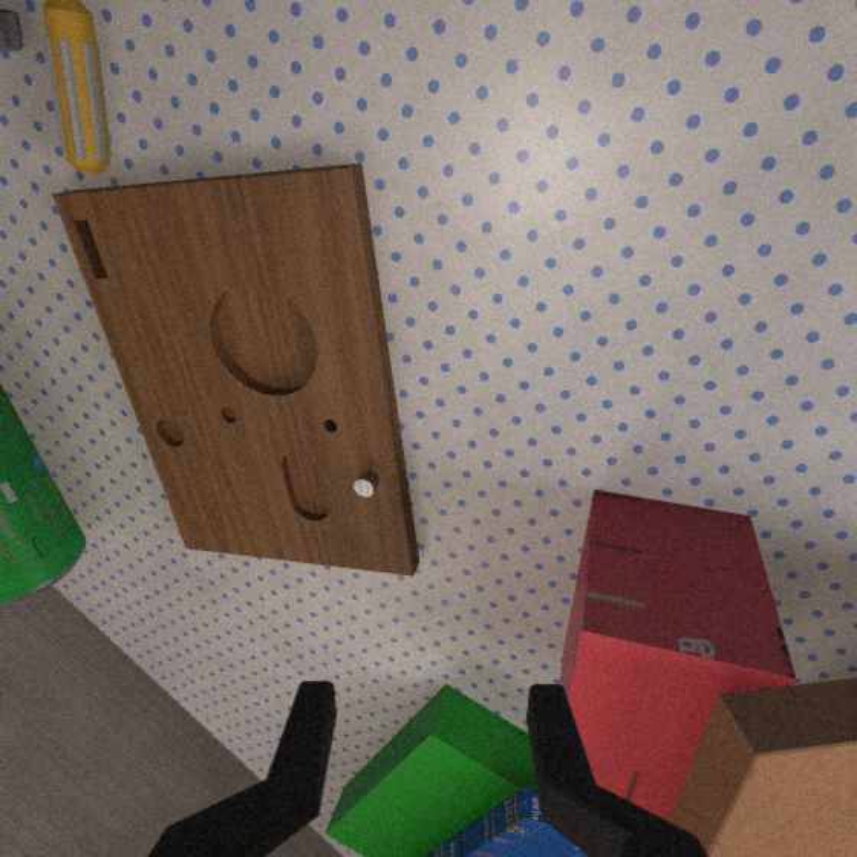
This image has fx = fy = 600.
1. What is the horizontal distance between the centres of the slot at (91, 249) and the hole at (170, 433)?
Around 72 millimeters
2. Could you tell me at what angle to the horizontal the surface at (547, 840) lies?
Around 16 degrees
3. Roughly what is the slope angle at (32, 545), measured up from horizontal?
Around 74 degrees
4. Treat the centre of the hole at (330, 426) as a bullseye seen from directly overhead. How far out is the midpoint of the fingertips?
Around 64 millimeters
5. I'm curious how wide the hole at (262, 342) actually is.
Around 40 millimeters
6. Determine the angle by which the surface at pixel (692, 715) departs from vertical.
Around 90 degrees
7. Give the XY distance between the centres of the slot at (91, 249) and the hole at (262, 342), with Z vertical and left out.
Around 67 millimeters
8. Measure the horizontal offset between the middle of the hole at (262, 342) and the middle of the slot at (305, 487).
Around 59 millimeters
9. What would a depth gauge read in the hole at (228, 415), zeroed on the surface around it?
Around 3 millimeters
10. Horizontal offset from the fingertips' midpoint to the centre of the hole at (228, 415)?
Around 104 millimeters
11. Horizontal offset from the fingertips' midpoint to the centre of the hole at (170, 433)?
Around 130 millimeters
